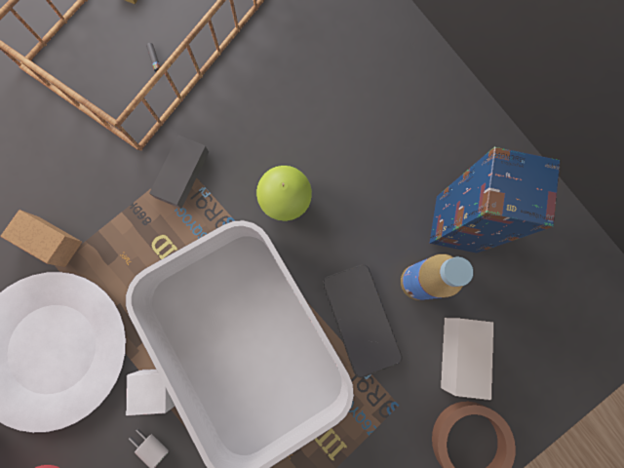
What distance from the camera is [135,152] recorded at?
61.4 centimetres

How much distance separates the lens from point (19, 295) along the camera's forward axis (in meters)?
0.560

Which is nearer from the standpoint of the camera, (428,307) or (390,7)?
(428,307)

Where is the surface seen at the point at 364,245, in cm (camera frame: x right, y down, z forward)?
(7.4, 1.6, 59.8)

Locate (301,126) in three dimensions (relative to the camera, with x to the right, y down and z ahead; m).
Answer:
(-0.015, -0.160, 0.629)

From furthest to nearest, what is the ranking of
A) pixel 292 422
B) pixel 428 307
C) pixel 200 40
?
1. pixel 200 40
2. pixel 428 307
3. pixel 292 422

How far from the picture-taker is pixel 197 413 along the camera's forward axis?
51.5cm

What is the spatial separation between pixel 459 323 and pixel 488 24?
1.306ft

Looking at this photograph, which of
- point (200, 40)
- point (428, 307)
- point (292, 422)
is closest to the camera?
point (292, 422)

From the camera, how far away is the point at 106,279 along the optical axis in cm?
58.0

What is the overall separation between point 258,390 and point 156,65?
488 millimetres

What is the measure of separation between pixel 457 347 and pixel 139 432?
41.2 centimetres

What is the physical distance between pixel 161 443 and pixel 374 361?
0.966 ft

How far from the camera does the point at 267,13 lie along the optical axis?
2.173ft

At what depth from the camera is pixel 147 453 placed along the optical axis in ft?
1.720

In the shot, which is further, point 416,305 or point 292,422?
point 416,305

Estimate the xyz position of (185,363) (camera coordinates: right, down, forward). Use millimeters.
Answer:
(-167, 171, 559)

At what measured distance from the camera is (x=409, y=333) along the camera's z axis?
57.7 cm

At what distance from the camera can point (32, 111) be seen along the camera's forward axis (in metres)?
0.622

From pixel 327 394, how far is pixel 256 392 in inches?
3.63

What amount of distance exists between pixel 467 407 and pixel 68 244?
560 millimetres

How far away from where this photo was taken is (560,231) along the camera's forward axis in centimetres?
61.0
